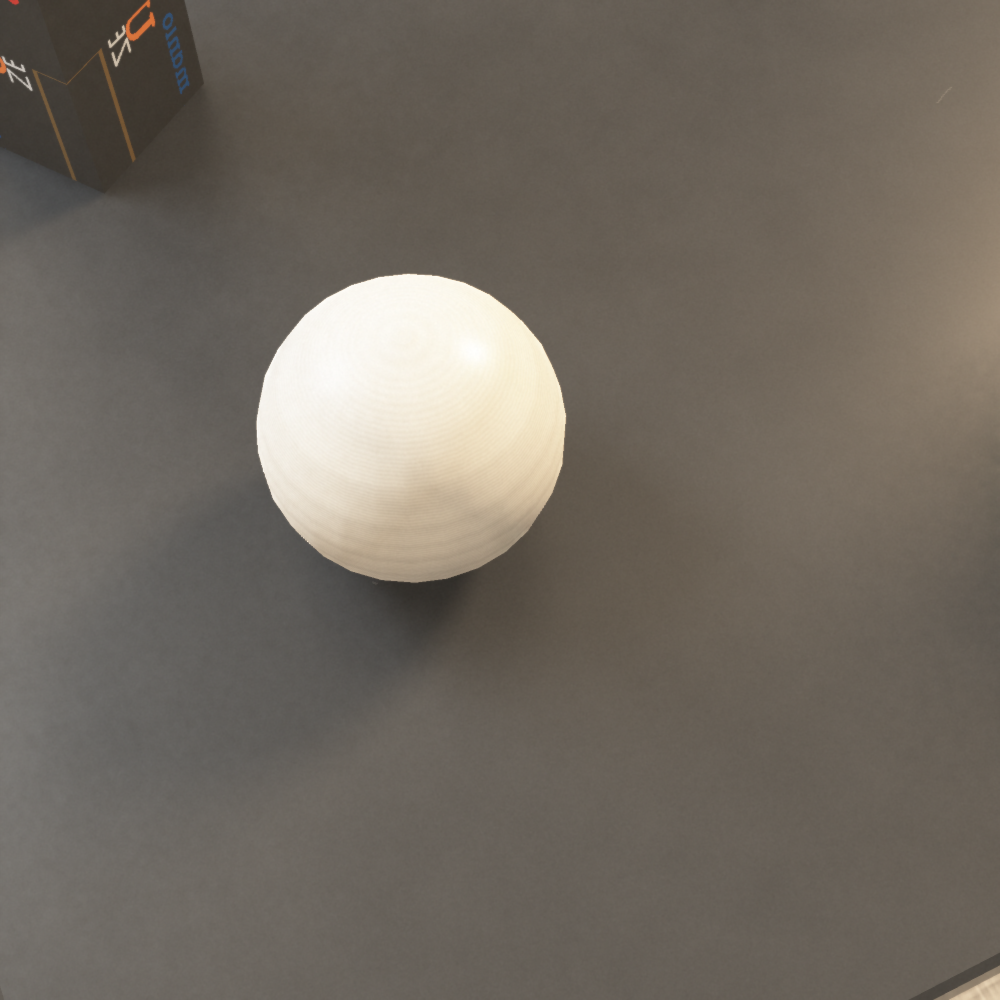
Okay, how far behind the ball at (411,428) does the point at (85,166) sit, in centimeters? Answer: ~10.4 cm
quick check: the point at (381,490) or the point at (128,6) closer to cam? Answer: the point at (381,490)
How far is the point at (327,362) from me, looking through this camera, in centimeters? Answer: ~28.7 cm
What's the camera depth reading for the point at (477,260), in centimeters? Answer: ~38.0 cm
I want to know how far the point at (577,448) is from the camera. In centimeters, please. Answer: ~35.1 cm
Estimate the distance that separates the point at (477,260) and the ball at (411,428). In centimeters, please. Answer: ~11.2 cm
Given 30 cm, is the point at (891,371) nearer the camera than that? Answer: no
